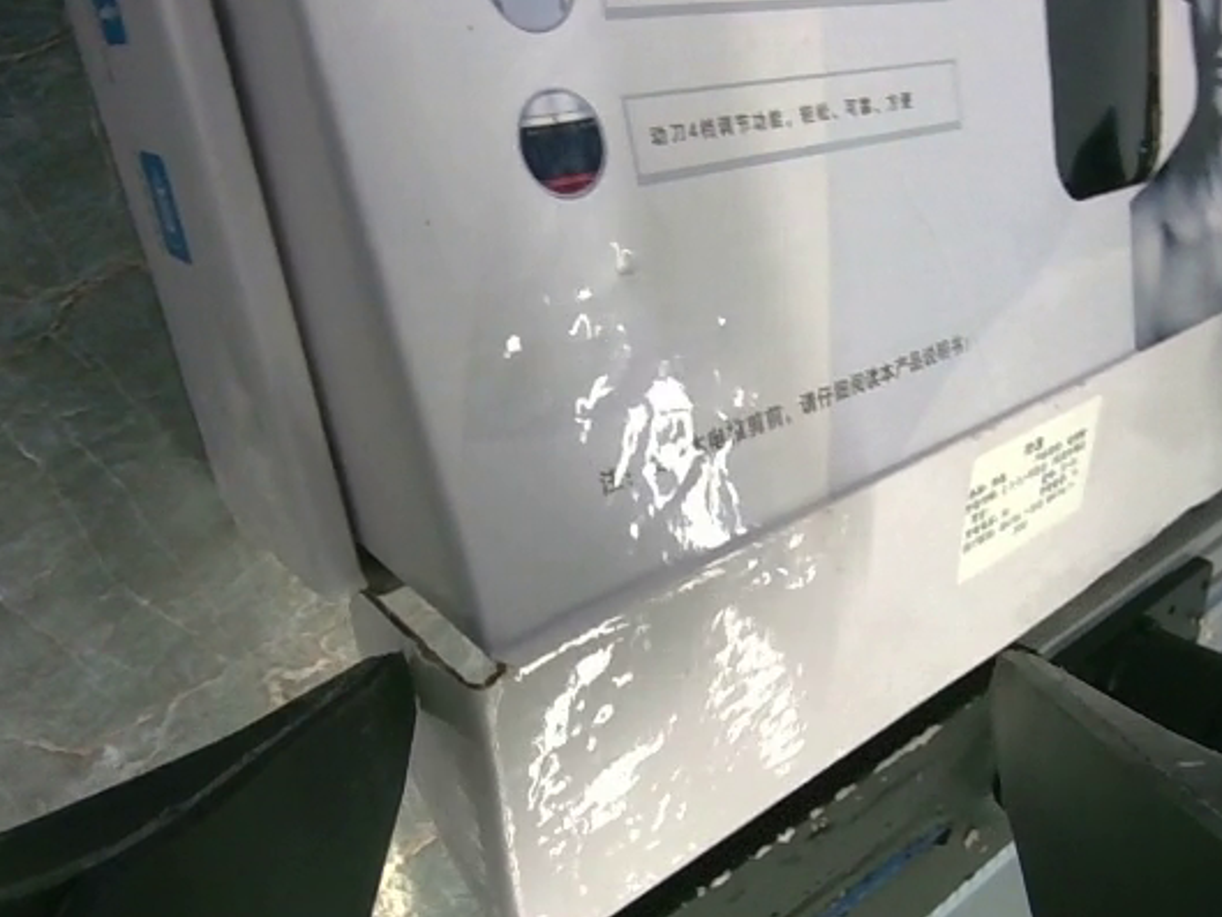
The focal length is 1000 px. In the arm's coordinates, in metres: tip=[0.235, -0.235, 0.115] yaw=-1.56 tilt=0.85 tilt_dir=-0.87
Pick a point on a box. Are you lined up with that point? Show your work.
Box: pixel (687, 241)
Going straight down, the gripper lands at: (652, 643)
Gap right in the picture ≈ 0.012 m
Gap up in the picture ≈ 0.060 m
Picture right, in the arm's axes = (cos(yaw), sin(yaw)) = (cos(-1.56), sin(-1.56)) = (0.011, -1.000)
Picture up, in the arm's axes = (-sin(yaw), cos(yaw)) = (1.000, 0.011)
Move = gap right * picture right + gap up * picture up = 0.012 * (0.011, -1.000) + 0.060 * (1.000, 0.011) = (0.060, -0.011) m
Goal = tip + move = (0.235, -0.235) + (0.060, -0.011) = (0.295, -0.246) m
Distance to move = sqrt(0.060^2 + (-0.011)^2) = 0.061 m
Lined up (within 0.02 m)? 0.061 >= 0.02, so no
